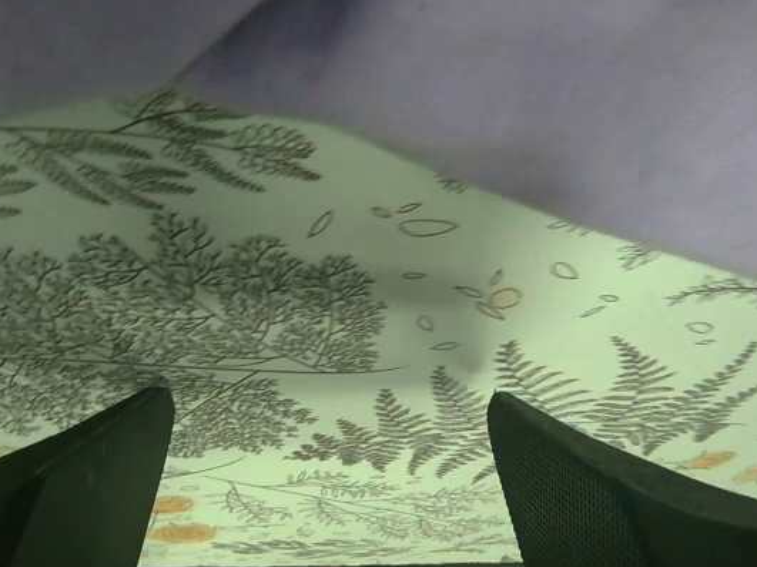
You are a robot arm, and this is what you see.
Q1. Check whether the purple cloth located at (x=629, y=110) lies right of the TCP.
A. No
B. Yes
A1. B

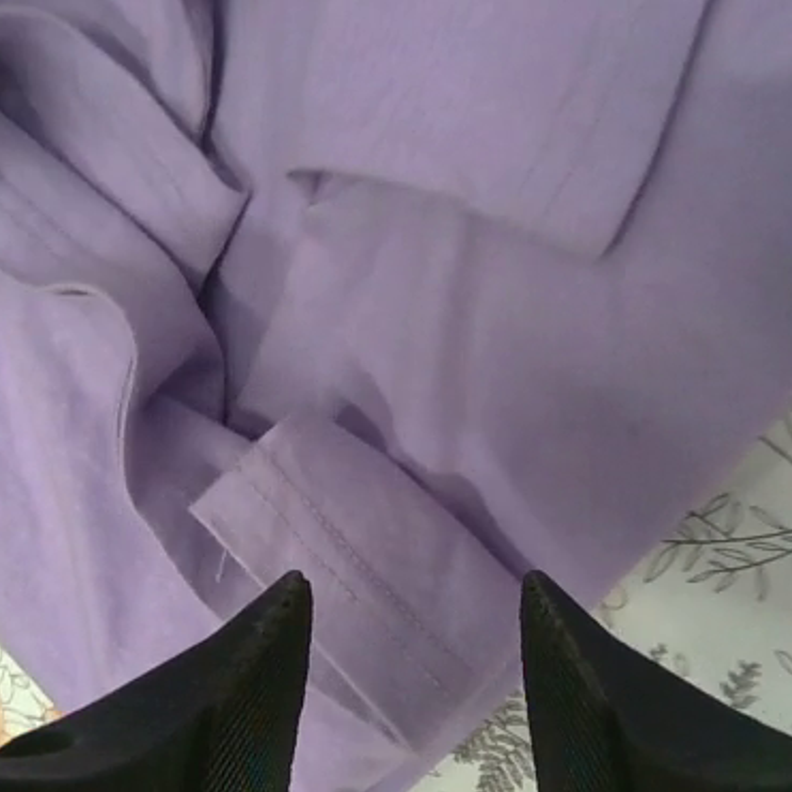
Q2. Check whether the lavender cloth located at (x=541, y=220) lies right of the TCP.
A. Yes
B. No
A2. A

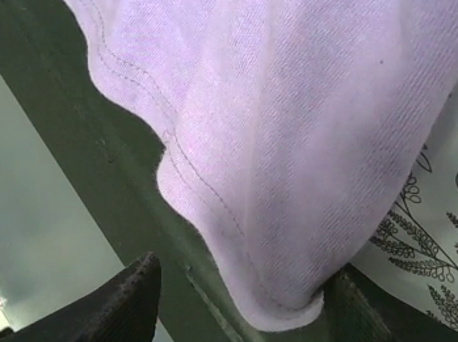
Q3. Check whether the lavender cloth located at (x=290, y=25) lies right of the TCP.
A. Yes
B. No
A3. A

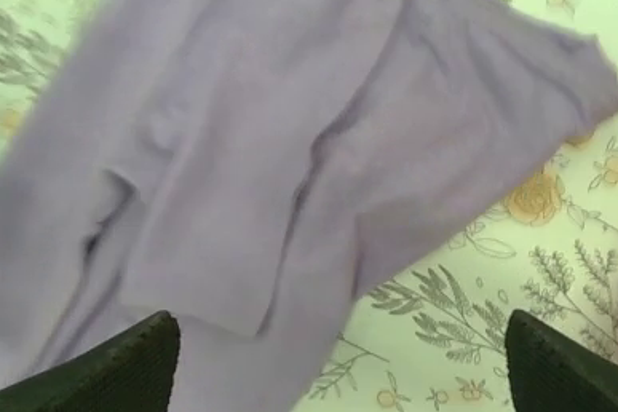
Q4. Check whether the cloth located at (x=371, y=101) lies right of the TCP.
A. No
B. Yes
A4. B

